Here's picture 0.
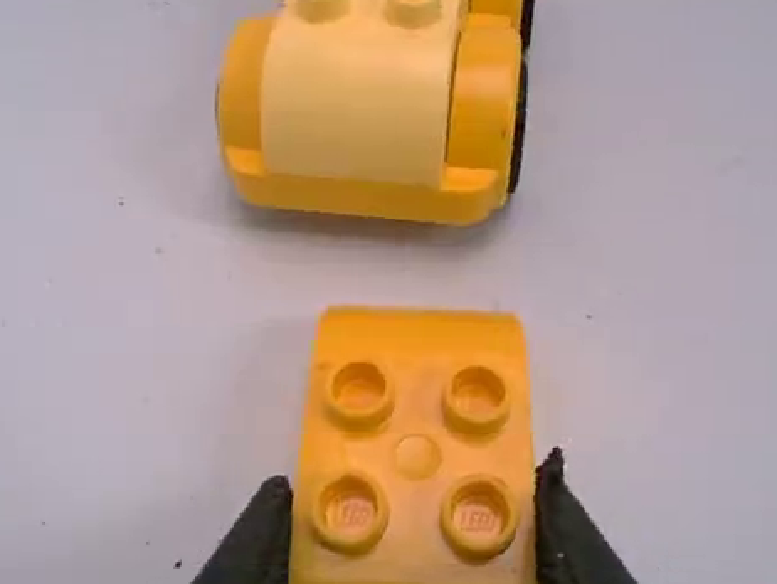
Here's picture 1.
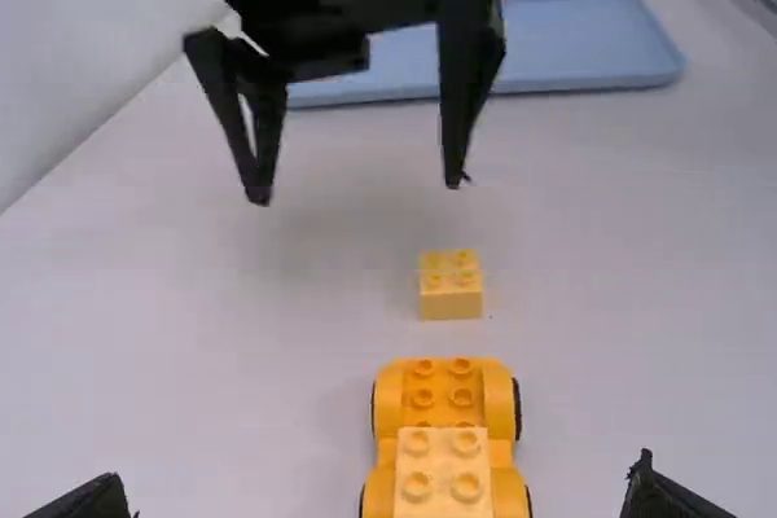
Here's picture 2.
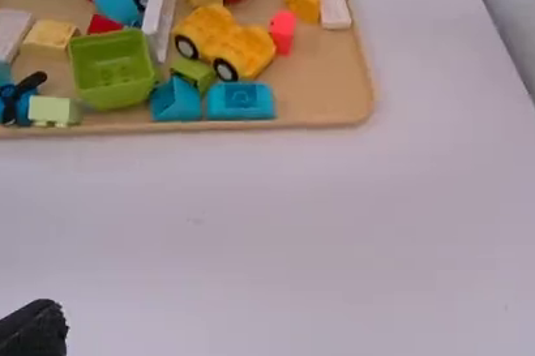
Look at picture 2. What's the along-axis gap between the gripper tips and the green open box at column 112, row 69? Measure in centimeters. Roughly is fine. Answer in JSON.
{"result_cm": 38}

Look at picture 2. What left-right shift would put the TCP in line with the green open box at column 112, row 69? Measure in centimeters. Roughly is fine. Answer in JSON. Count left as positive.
{"left_cm": 18}

